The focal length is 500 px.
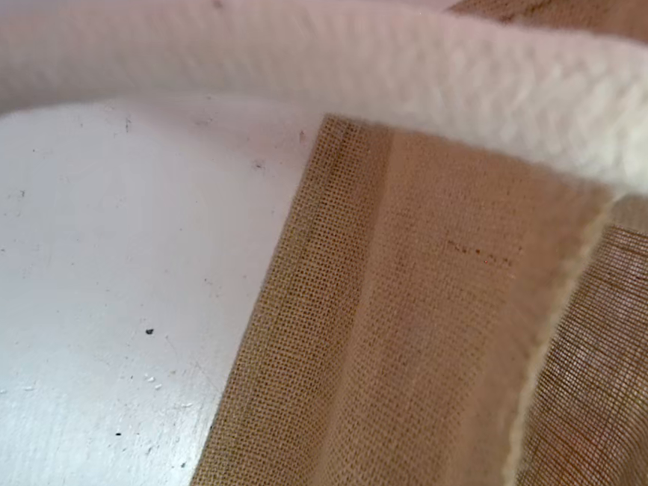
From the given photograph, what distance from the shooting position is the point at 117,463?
256 millimetres

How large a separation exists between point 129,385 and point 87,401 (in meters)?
0.02

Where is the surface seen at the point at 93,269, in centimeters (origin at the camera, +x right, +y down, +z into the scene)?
(-9.1, 1.0, 24.5)

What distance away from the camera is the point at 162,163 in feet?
0.81

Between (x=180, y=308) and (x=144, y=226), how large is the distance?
37mm

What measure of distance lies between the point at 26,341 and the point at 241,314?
80 mm

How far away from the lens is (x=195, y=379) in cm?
25.9

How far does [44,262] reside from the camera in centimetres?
24.2

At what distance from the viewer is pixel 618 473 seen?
0.580 feet

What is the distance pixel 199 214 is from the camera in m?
0.25

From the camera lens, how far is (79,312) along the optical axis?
246 millimetres

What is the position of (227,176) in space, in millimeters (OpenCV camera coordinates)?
(-40, -29, 251)

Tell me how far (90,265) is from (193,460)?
9.6 centimetres

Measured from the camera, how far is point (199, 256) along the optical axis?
0.830ft

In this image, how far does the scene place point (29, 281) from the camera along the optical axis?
0.24m

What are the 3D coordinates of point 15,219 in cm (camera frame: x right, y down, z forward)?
(-11.5, -0.9, 23.8)
